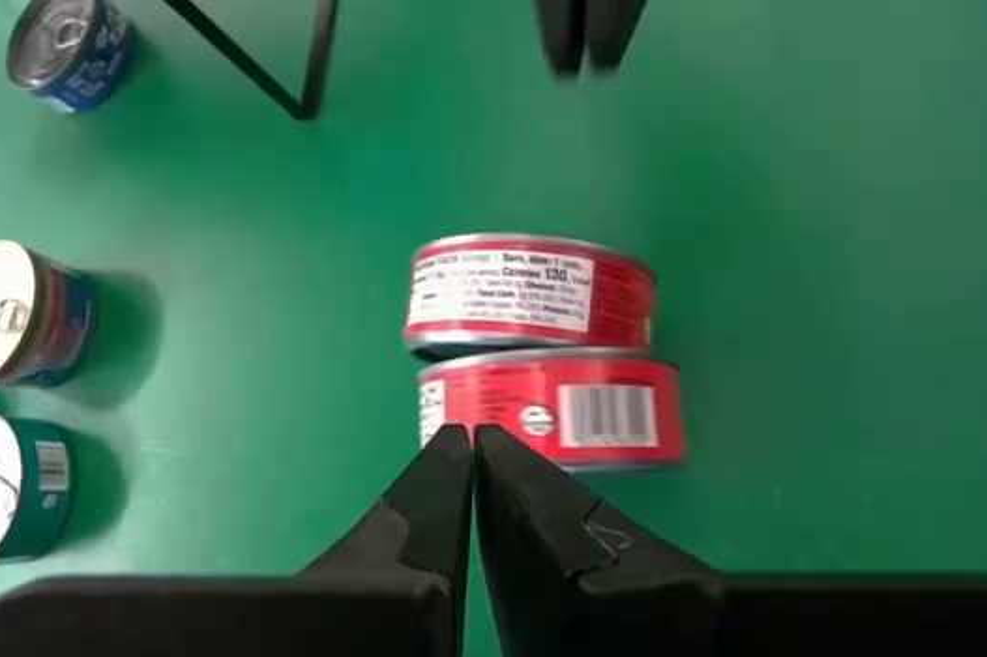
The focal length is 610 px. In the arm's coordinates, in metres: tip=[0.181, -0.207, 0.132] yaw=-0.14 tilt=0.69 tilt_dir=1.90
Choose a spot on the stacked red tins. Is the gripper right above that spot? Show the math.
Stacked red tins: pixel (547, 371)
Where the gripper would land: (569, 475)
Error right in the picture ~ 0.006 m (as if seen from straight overhead; perspective puts the point's pixel left of the landing spot)
Error up in the picture ~ 0.024 m
Picture right, in the arm's axes = (cos(yaw), sin(yaw)) = (cos(-0.14), sin(-0.14)) = (0.990, -0.140)
Picture up, in the arm's axes = (-sin(yaw), cos(yaw)) = (0.140, 0.990)
Move = error right * picture right + error up * picture up = 0.006 * (0.990, -0.140) + 0.024 * (0.140, 0.990) = (0.009, 0.023) m
Goal = tip + move = (0.181, -0.207) + (0.009, 0.023) = (0.190, -0.184) m
Distance to move = sqrt(0.009**2 + 0.023**2) = 0.025 m
Lined up (within 0.02 m)? 0.025 >= 0.02, so no
